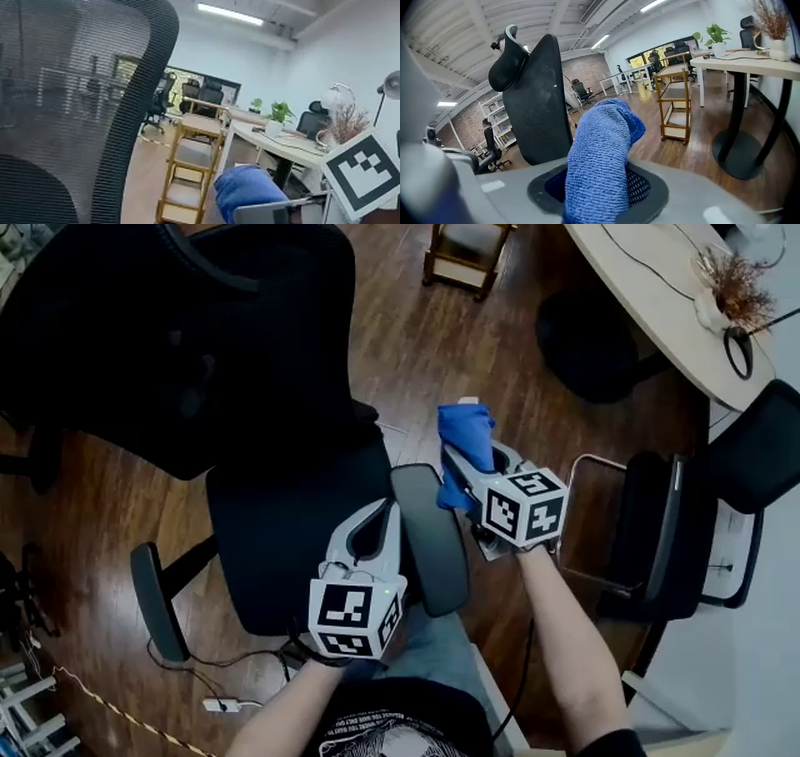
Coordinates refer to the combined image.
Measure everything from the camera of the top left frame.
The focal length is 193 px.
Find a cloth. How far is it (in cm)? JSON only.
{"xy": [249, 190], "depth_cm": 23.9}
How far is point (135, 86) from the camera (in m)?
0.256
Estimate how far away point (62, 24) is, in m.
0.187
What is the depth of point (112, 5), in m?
0.218
